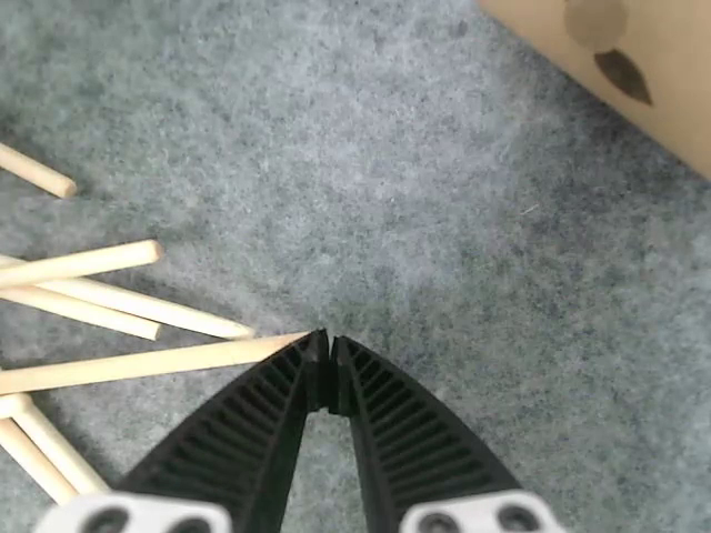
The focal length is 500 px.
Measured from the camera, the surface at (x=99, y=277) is 138 millimetres away.
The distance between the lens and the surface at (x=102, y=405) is 136 millimetres.
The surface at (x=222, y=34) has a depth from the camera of 145 millimetres.
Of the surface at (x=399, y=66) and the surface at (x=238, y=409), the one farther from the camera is the surface at (x=399, y=66).
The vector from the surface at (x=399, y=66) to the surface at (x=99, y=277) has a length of 102 millimetres.
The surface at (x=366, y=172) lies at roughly 140 millimetres from the camera.
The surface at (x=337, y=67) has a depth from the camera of 143 millimetres.
